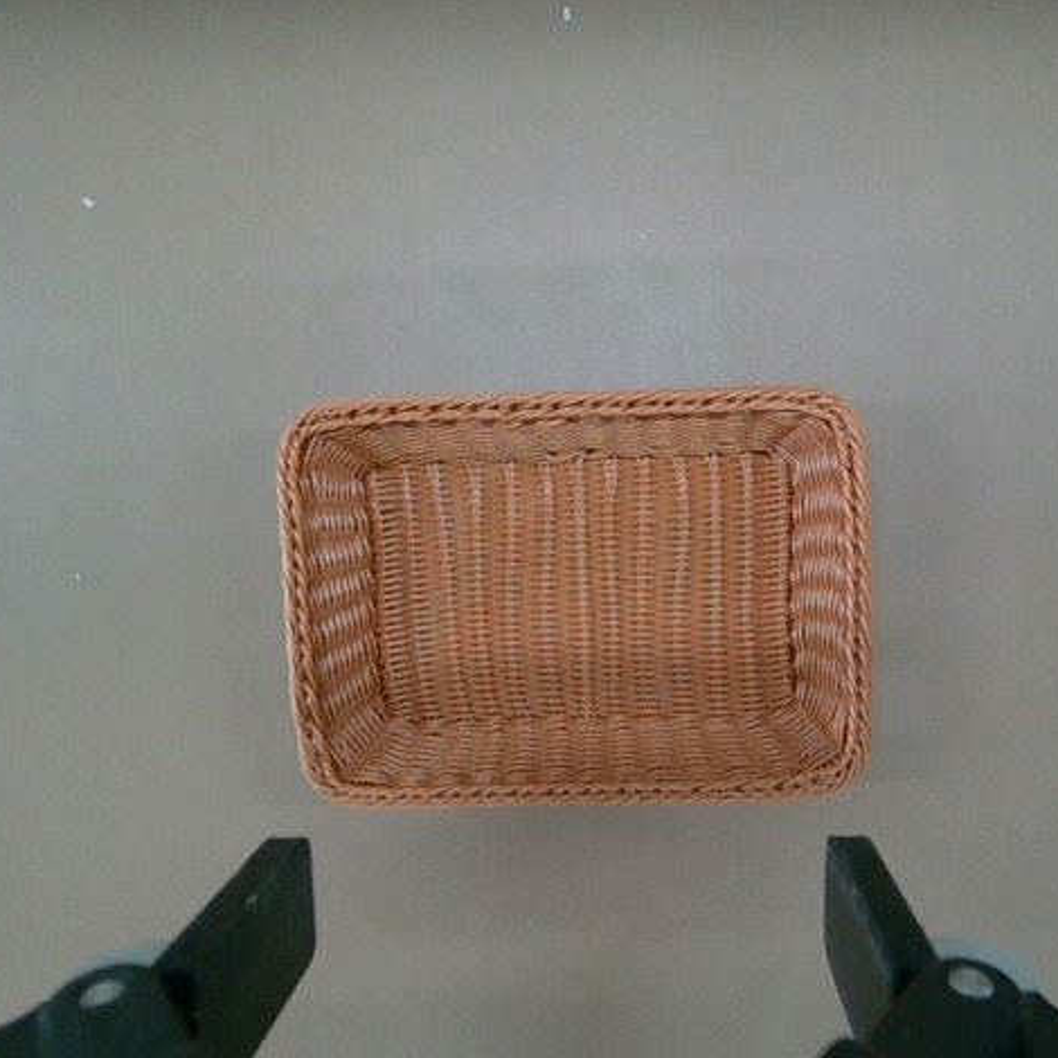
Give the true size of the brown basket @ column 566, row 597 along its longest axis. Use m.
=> I'd put the brown basket @ column 566, row 597 at 0.338 m.
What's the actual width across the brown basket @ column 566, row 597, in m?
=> I'd put it at 0.240 m.
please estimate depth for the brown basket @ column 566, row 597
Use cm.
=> I'd say 56.8 cm.
